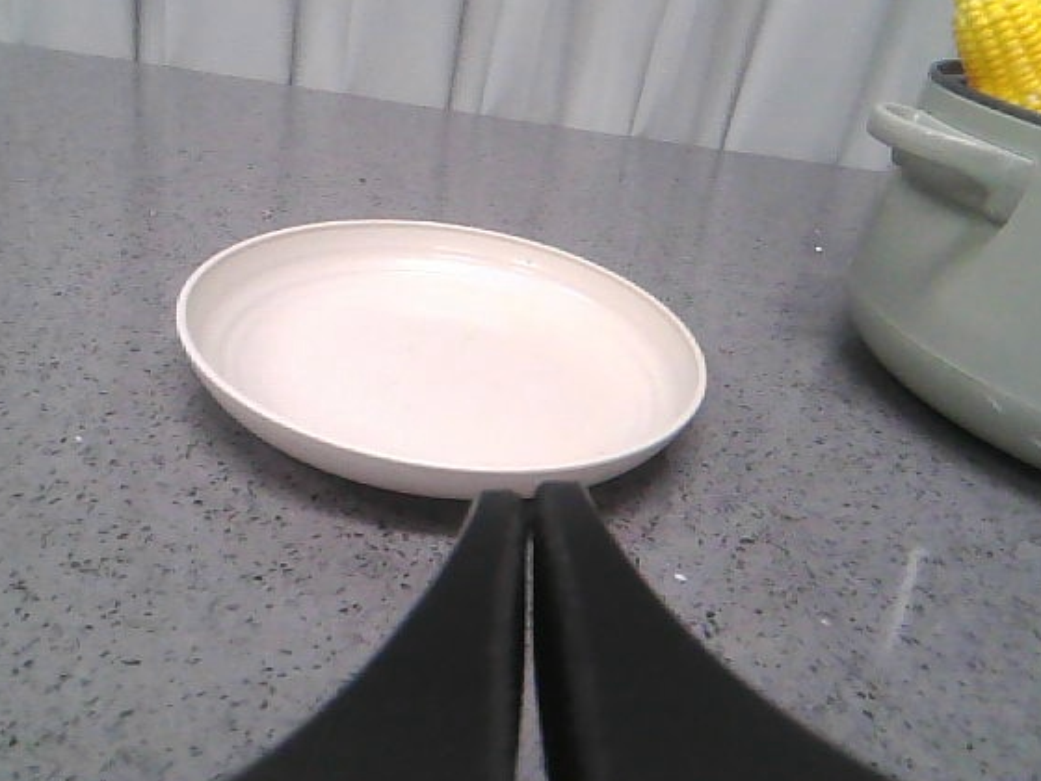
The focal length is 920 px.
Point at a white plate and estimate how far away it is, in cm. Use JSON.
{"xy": [409, 356], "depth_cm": 36.0}
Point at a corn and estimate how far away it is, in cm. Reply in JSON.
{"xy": [1021, 12], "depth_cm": 35.6}
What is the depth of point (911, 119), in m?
0.38
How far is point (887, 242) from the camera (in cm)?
40.2
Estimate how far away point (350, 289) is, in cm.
39.6
